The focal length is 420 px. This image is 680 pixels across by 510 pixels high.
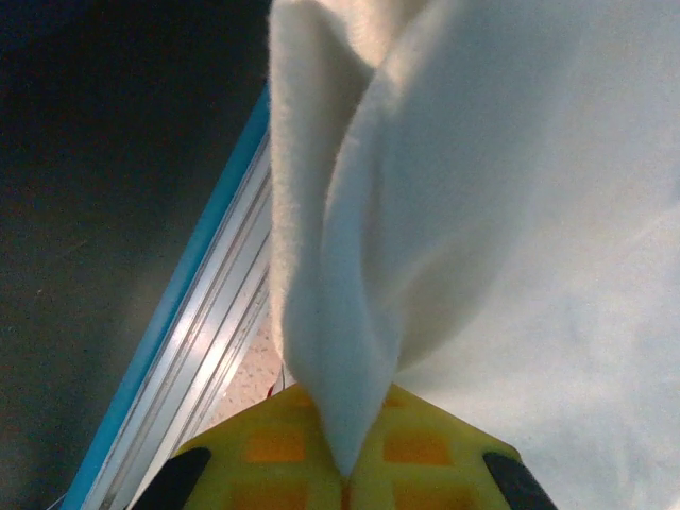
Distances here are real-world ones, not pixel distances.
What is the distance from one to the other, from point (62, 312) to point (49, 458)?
0.123 m

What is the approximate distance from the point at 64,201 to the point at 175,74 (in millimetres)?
68

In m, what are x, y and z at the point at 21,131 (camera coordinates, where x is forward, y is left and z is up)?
(0.124, 0.097, 0.037)

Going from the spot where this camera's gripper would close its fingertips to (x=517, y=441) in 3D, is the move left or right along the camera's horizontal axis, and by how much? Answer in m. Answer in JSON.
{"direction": "right", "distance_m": 0.081}

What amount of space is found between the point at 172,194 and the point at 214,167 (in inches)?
1.30

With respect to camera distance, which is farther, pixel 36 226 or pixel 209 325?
pixel 209 325

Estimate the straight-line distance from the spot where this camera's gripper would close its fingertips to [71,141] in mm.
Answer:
129

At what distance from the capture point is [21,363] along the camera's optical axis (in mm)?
181

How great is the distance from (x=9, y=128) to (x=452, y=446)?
0.475 ft

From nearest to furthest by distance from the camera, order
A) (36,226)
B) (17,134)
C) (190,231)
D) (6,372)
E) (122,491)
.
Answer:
(17,134)
(36,226)
(6,372)
(190,231)
(122,491)

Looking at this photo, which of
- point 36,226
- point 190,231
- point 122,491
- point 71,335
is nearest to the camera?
point 36,226

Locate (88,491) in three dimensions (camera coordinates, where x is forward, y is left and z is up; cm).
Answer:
(30.0, 18.4, -17.4)

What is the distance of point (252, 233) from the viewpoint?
0.260 m

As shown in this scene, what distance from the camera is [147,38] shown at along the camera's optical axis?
0.149 meters

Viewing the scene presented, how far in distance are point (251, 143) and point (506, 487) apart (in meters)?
0.232

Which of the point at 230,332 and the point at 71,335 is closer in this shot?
the point at 71,335

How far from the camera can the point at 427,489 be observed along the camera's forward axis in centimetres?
5.7

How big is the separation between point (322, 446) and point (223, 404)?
229mm

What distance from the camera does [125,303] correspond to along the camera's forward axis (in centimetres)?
23.1

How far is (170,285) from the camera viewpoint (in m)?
0.263

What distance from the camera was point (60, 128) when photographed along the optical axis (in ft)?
0.444

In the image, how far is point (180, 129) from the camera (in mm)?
195

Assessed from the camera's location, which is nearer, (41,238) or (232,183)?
(41,238)

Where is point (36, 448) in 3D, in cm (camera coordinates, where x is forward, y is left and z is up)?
(22.8, 16.9, -10.9)

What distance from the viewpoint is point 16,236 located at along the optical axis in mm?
142

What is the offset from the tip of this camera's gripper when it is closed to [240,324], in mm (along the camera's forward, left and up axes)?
(172, 65, -11)

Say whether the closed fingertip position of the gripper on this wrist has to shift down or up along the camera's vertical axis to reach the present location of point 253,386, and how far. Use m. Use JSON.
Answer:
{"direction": "down", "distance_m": 0.050}
